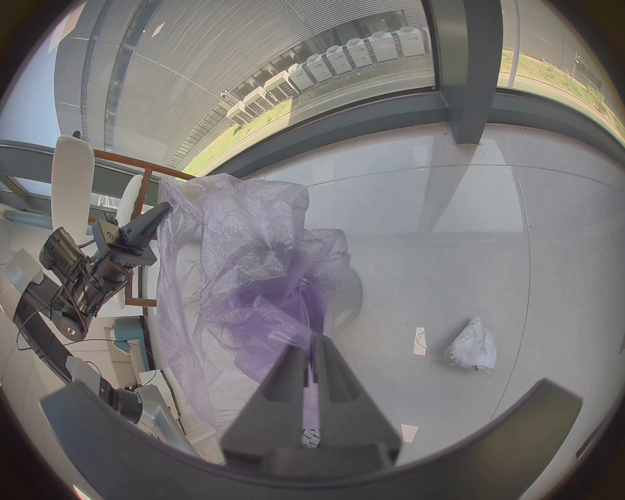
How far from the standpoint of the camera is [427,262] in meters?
0.317

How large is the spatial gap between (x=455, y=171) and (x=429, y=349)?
0.400 meters

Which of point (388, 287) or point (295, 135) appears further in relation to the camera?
point (295, 135)

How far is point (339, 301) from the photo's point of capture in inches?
16.27

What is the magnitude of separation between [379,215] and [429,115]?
292mm

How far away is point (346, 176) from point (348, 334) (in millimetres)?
409

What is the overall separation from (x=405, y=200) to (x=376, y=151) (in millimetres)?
155

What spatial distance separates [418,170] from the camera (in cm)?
33.5

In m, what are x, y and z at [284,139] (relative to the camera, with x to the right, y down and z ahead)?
(-0.093, -0.371, 0.500)

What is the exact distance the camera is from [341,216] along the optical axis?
0.428 meters

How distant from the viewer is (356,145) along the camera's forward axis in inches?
16.56

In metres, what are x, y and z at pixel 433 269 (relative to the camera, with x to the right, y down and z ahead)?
(0.255, 0.040, 0.309)

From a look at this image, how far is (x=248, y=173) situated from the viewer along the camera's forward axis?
2.156 ft

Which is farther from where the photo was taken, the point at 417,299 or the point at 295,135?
the point at 295,135

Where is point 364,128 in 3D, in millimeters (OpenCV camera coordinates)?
(140, -327, 383)

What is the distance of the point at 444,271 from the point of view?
0.970ft

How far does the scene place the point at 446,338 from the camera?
0.899 feet

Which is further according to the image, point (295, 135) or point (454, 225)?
point (295, 135)

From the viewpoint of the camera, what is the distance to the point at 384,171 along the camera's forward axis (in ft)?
1.241

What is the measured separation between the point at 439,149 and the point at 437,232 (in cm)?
20.8

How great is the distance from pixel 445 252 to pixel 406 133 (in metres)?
0.313
